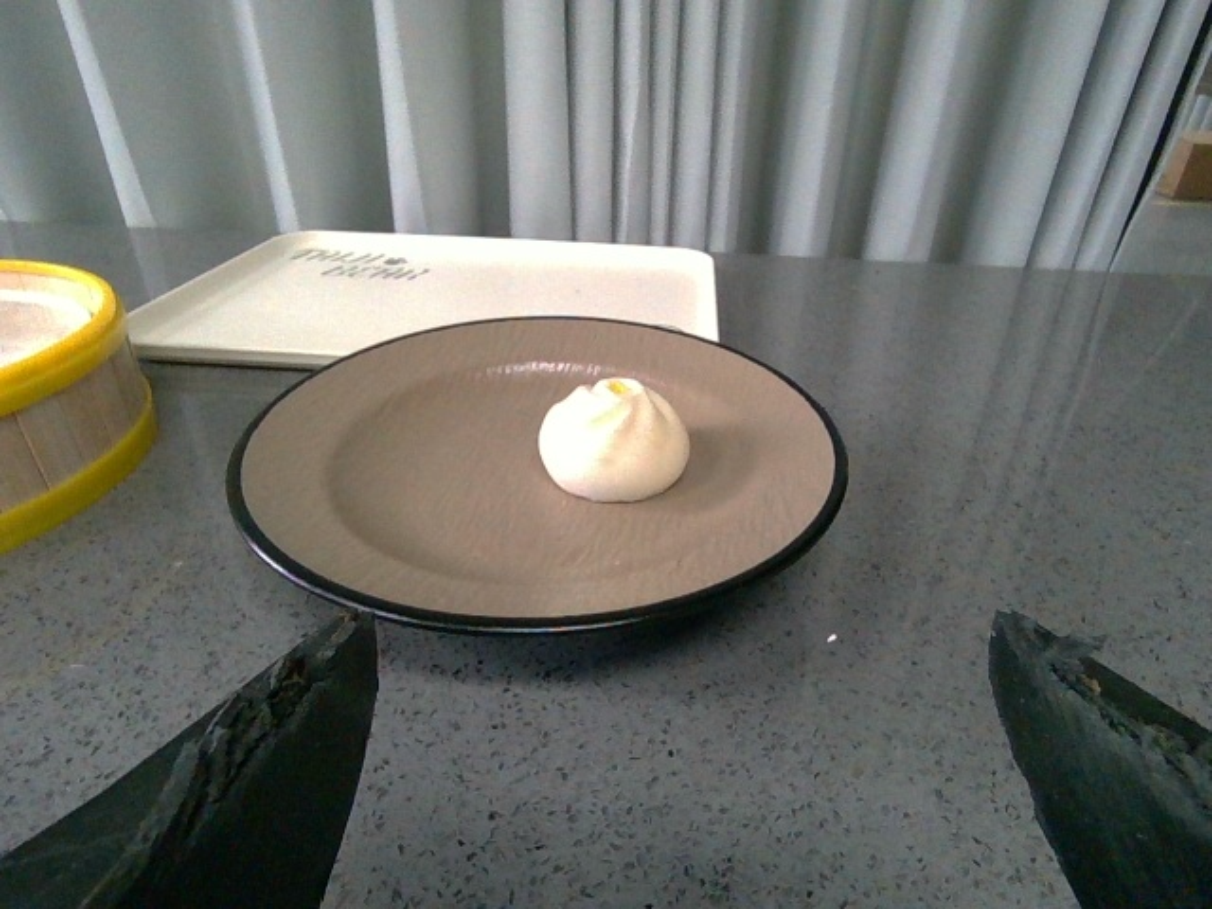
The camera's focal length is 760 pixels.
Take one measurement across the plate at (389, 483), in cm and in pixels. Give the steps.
Actual span: about 21.0 cm
Edges: (228, 475), (845, 475)
Span in the image = 845 - 228 = 617 px
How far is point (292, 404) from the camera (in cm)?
30.2
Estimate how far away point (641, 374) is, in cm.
35.6
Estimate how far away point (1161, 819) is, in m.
0.072
